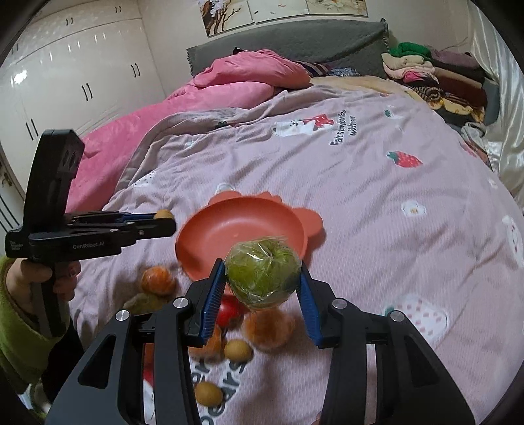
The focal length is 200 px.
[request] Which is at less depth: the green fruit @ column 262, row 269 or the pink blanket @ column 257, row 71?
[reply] The green fruit is nearer the lens.
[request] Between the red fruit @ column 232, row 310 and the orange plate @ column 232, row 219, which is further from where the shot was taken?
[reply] It's the orange plate.
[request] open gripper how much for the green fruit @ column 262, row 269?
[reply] About 0.042 meters across.
